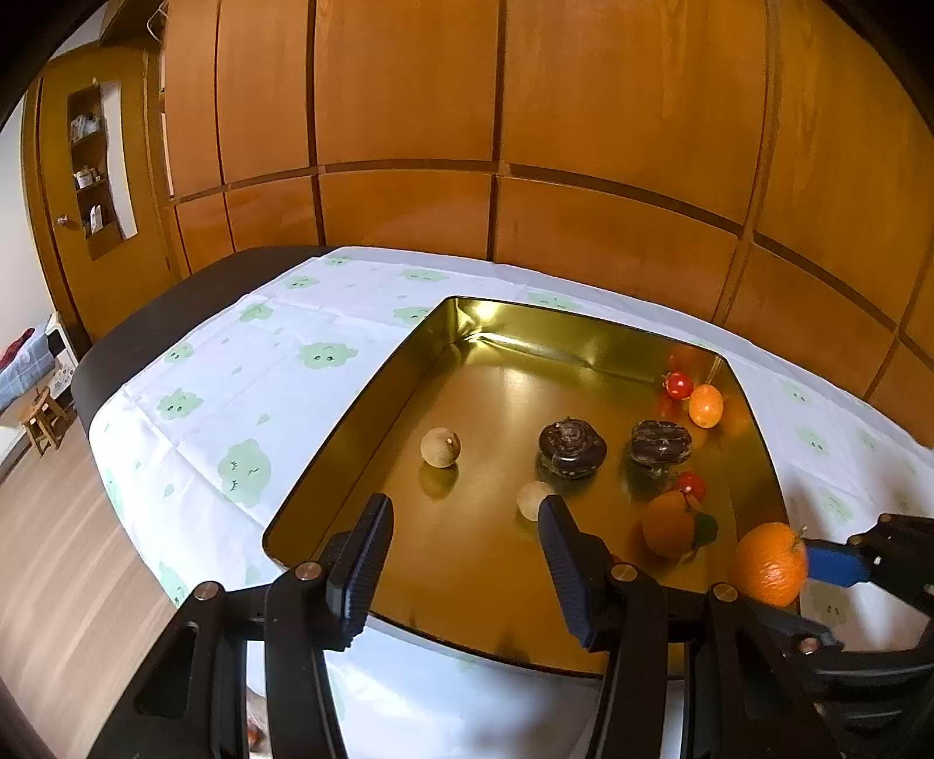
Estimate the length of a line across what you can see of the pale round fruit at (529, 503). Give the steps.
Physical span ≈ 2.3 cm
Edges: (522, 515), (542, 482)
Span in the image = √((542 − 522)² + (515 − 482)²) = 39 px
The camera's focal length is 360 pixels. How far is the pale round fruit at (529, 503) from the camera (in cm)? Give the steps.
Depth = focal length × physical span / span in the image = 360 × 2.3 / 39 = 21.2 cm
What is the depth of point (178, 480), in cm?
21.8
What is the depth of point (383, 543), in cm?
10.3
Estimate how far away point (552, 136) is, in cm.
39.0
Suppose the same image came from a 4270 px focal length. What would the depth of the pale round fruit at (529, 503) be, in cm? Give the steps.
Depth = focal length × physical span / span in the image = 4270 × 2.3 / 39 = 251.8 cm
